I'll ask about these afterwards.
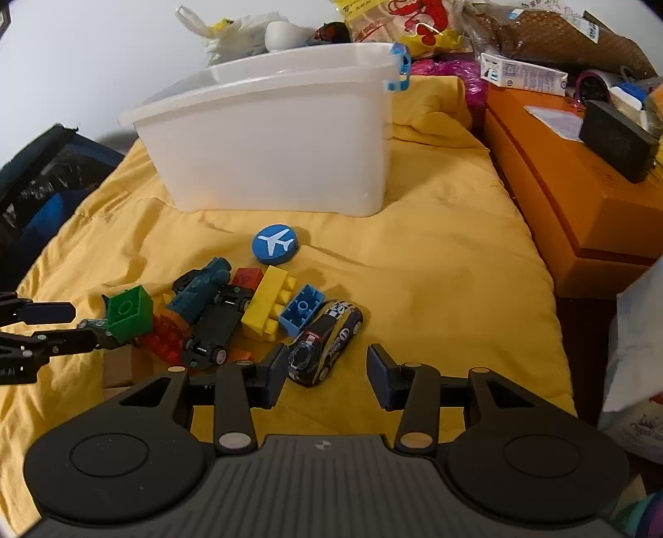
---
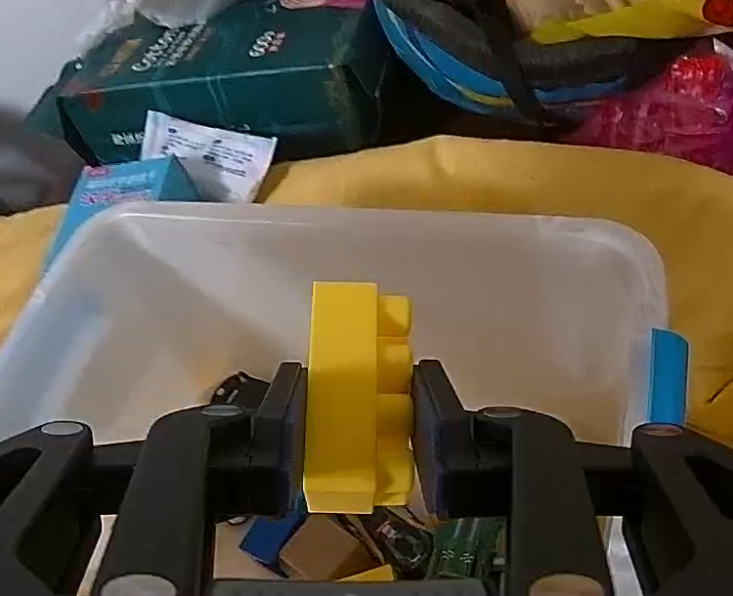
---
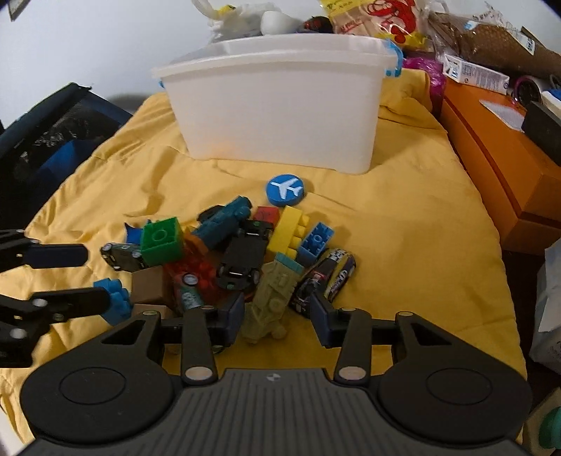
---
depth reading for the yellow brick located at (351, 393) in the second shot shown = 129 mm
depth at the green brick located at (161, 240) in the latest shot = 186 mm
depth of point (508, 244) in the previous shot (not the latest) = 283 mm
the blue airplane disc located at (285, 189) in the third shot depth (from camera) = 259 mm
